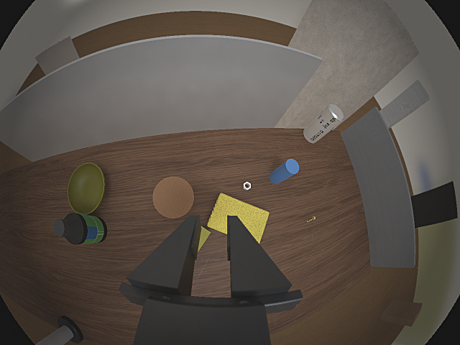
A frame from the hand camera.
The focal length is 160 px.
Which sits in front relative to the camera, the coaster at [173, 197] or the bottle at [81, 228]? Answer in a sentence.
Of the bottle at [81, 228] and the coaster at [173, 197], the one nearer the lens is the bottle.
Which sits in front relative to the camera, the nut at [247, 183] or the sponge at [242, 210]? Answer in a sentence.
Of the sponge at [242, 210] and the nut at [247, 183], the one nearer the lens is the sponge.
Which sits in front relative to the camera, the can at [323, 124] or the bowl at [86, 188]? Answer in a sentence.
Of the bowl at [86, 188] and the can at [323, 124], the one nearer the lens is the bowl.
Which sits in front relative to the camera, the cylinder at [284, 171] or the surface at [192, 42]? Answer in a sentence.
Of the surface at [192, 42] and the cylinder at [284, 171], the one nearer the lens is the cylinder at [284, 171].
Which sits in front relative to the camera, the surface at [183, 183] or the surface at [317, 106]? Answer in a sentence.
Of the surface at [317, 106] and the surface at [183, 183], the one nearer the lens is the surface at [183, 183].
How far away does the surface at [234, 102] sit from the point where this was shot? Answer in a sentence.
From where the picture was taken, the surface at [234, 102] is about 28.2 inches away.
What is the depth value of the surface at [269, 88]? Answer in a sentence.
The camera is separated from the surface at [269, 88] by 25.5 inches.
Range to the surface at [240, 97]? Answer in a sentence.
In camera coordinates, the surface at [240, 97] has a depth of 26.9 inches.
